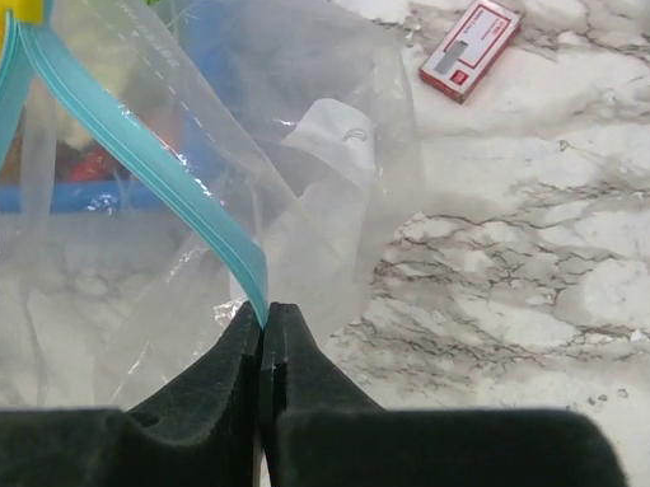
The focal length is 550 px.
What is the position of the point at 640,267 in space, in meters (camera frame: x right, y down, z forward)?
(0.201, 0.015, 0.362)

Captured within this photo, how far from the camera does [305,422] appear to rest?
0.115 ft

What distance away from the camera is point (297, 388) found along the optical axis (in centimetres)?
8.7

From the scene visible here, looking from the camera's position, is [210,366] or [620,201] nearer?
[210,366]

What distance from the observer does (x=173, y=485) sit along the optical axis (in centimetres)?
4.6

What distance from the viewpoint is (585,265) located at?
0.369 metres

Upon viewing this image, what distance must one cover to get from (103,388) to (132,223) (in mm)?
130

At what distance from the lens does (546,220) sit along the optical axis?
37.9 cm

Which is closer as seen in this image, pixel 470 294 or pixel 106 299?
pixel 470 294

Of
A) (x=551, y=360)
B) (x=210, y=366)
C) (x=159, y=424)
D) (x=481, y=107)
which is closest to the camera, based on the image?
(x=159, y=424)

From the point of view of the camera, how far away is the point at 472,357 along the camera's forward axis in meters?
0.375

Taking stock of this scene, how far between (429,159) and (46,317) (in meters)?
0.337

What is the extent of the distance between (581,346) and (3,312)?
454 millimetres

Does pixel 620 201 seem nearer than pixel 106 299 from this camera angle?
Yes

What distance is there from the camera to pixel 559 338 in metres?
0.365

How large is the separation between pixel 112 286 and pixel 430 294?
0.252 metres

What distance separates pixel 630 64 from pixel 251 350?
383 millimetres

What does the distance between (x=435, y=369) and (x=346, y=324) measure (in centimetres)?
6.8

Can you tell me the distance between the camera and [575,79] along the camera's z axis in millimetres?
390

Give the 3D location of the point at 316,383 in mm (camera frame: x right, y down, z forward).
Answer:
(-2, 23, 89)

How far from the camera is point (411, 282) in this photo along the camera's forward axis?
39.2cm

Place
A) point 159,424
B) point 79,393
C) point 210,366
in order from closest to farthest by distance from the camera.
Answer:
point 159,424 < point 210,366 < point 79,393

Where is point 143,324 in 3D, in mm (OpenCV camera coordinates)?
(-138, 61, 409)
